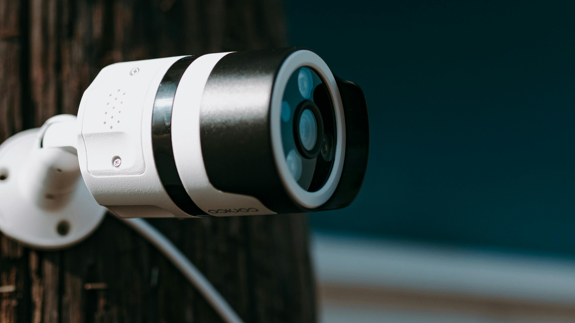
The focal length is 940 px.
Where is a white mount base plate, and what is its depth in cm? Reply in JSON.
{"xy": [30, 212], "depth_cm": 43.4}
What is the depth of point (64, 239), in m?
0.437
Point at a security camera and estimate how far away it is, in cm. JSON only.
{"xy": [185, 147], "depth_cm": 35.1}
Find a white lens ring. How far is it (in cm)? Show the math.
Pixel: (278, 139)
Endpoints: (302, 49), (312, 208)
Span in the image = sqrt((312 - 302)^2 + (208 - 49)^2) = 159 px
Physical span ≈ 6.0 cm
Distance from the camera = focal length * physical span / span in the image = 940 * 6.0 / 159 = 35.5 cm
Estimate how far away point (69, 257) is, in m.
0.439
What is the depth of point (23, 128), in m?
0.452
